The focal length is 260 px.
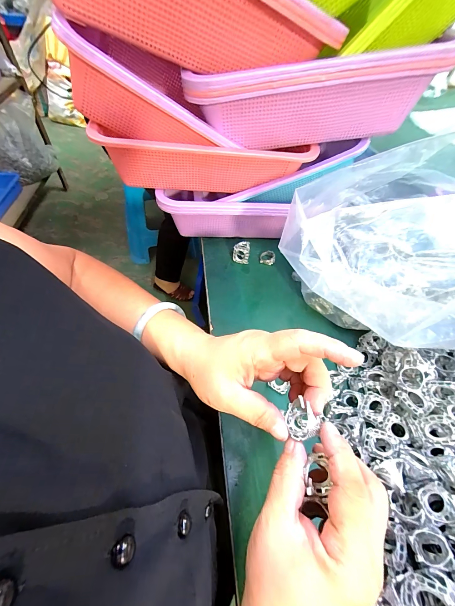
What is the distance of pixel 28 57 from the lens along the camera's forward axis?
172.5 centimetres

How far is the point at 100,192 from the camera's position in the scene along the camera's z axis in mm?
1576

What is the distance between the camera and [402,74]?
27.1cm

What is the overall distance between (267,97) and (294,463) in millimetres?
350

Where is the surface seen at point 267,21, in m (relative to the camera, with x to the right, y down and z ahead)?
(0.035, -0.254, 0.226)

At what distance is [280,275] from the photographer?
42.5 centimetres

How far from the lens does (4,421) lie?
0.11 meters

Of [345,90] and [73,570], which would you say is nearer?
[73,570]

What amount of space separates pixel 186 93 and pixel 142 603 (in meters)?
0.38

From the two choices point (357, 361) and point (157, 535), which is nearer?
point (157, 535)

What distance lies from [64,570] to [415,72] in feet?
1.54

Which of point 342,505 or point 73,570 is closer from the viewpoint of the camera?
point 73,570

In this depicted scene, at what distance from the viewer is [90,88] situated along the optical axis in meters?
0.27

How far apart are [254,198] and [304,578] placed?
15.15 inches

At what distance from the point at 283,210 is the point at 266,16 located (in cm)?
20.6

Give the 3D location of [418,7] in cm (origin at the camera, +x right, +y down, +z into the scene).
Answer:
(18.9, -29.4, 25.1)

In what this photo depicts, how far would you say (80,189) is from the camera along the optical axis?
1.60 metres

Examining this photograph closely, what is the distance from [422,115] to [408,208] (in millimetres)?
1020

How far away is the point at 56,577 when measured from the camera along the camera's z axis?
10.1 cm

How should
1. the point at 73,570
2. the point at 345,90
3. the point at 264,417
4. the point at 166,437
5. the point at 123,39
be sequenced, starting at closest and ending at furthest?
the point at 73,570
the point at 166,437
the point at 264,417
the point at 123,39
the point at 345,90

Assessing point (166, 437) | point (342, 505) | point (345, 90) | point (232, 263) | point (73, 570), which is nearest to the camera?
point (73, 570)

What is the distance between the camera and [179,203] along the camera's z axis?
1.200ft

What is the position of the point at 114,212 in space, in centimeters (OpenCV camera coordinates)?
(-66.2, -53.4, 149.5)
